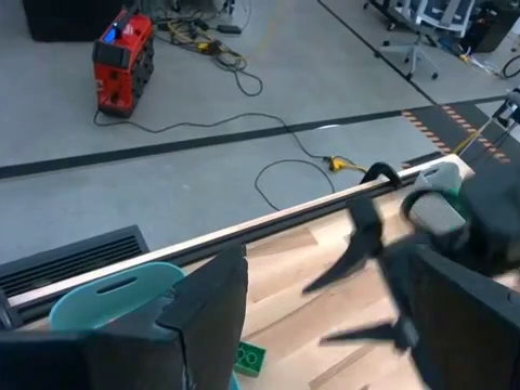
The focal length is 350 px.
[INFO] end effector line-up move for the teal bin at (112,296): 9 in to the left, 8 in down
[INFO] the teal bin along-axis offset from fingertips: 10 in
